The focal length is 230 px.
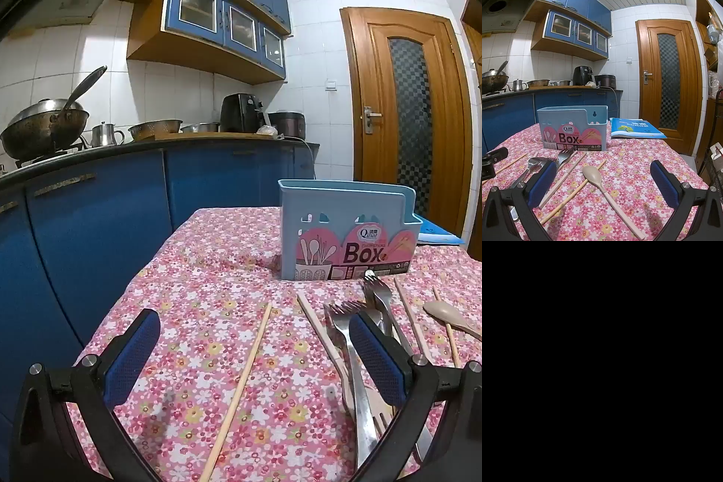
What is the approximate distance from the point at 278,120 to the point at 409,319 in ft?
4.716

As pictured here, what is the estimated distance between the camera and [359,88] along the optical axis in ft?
3.483

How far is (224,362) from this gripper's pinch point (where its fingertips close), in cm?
6.6

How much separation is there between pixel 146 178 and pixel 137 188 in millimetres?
35

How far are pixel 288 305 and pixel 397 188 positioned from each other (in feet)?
0.751

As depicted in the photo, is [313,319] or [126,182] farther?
[126,182]

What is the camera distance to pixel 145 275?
0.293 metres

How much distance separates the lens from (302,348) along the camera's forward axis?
0.164 m

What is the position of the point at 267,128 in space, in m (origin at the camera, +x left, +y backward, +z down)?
(-0.115, -0.980, -0.530)

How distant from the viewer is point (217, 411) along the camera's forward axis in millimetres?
118

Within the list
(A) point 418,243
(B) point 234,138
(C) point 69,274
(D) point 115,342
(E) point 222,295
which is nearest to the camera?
(D) point 115,342

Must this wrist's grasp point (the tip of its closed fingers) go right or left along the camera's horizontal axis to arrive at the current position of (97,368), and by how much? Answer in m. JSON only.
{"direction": "left", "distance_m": 0.059}

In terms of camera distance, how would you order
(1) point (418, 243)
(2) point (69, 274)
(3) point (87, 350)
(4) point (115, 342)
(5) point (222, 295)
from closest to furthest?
(4) point (115, 342)
(3) point (87, 350)
(5) point (222, 295)
(1) point (418, 243)
(2) point (69, 274)

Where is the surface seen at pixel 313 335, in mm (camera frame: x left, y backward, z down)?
(-62, -178, 82)

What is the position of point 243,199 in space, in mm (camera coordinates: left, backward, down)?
(-12, -924, -168)

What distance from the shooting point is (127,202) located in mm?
519

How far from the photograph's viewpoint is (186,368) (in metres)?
0.153

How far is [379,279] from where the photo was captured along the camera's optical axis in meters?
0.222

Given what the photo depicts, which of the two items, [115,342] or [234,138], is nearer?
[115,342]

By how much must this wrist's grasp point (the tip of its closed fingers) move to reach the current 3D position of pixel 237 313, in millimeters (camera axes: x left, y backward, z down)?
(12, -85, 32)

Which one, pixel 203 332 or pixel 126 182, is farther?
pixel 126 182

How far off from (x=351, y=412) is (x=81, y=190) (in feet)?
1.865

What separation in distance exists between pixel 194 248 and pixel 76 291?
0.344 m

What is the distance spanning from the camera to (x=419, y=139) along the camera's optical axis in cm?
100.2

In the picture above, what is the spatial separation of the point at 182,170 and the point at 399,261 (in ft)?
1.961

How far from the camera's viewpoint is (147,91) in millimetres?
922

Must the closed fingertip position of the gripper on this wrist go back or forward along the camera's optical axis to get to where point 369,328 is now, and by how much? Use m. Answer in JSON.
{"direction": "back", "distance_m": 0.048}
